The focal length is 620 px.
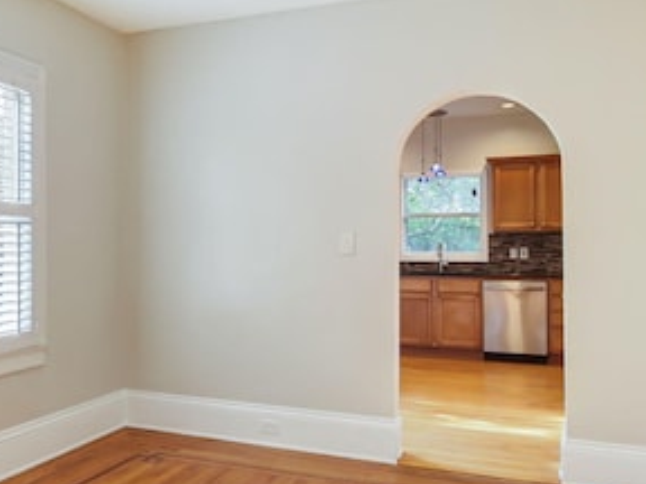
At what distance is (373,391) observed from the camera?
12.6 feet

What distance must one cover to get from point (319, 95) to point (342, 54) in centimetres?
28

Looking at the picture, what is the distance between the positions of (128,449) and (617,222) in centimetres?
312

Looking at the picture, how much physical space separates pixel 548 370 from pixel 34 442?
16.6 feet

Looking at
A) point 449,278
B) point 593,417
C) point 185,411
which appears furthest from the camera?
point 449,278

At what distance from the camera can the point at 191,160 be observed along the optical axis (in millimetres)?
4236

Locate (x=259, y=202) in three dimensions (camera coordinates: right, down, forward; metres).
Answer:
(-0.45, -0.26, 4.09)

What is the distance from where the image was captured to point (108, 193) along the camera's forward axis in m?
4.17

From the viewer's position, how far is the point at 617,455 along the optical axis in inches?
137

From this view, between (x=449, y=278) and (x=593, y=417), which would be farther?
(x=449, y=278)

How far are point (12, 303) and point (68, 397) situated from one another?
0.81 meters

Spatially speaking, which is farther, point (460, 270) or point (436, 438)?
point (460, 270)

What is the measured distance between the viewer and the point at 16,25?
3.32 meters

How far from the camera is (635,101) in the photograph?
11.5ft

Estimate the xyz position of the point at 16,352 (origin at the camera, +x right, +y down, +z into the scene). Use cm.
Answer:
(-174, 63, 327)

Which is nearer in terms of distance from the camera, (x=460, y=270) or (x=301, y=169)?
(x=301, y=169)

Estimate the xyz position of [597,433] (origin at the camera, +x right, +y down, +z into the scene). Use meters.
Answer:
(1.42, 1.03, 3.51)

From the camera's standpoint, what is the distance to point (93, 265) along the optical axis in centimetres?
399

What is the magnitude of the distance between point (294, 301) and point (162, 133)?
1.53 meters

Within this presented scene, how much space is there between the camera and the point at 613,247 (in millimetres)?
3534

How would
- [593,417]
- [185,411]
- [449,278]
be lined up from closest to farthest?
[593,417]
[185,411]
[449,278]

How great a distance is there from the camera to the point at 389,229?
383 centimetres

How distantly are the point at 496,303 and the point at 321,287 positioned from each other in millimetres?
3647
